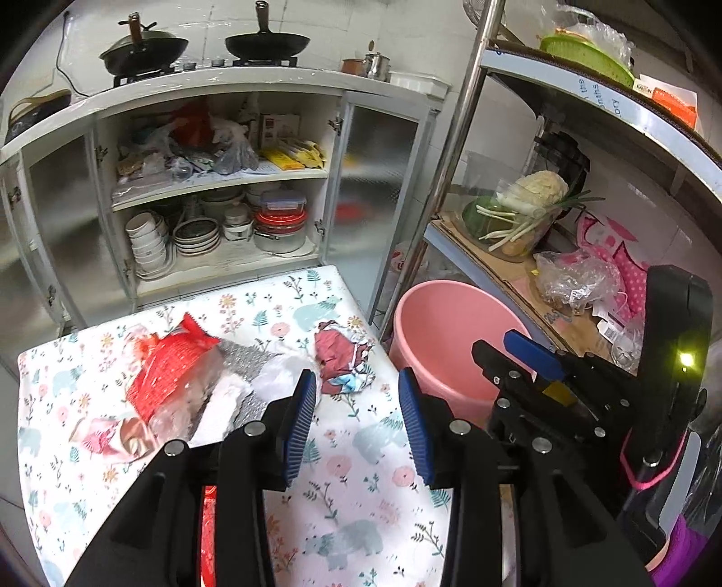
Point 152,416 has a depth from the camera of 166 mm.
The distance between the lens and point 210,332 is 294 mm.
The depth of point 351,427 is 254 mm.
Point 567,148 lies at roughly 422 mm from the camera.
From the viewpoint of this photo, point 432,150 is 536 mm away.
The camera is separated from point 145,174 by 630 mm.
The photo places point 377,453 at a depth of 238 mm.
